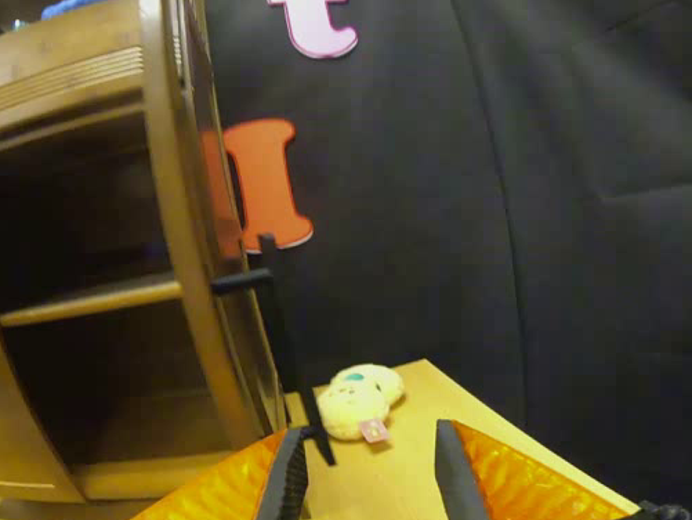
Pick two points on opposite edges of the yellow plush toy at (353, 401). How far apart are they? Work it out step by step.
Actual size ≈ 14.7 cm
Endpoints: (314, 397), (397, 407)
Size in the image = √((397 - 314)² + (407 - 397)²) = 84 px
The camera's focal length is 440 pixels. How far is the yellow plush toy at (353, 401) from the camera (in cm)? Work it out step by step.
Distance from the camera = focal length · actual size / size in the image = 440 · 14.7 / 84 = 77.0 cm
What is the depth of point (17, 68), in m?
0.36
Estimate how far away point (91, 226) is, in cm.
70.6
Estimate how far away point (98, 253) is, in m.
0.71
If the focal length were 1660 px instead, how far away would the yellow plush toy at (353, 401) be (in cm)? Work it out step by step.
Distance from the camera = focal length · actual size / size in the image = 1660 · 14.7 / 84 = 290.5 cm
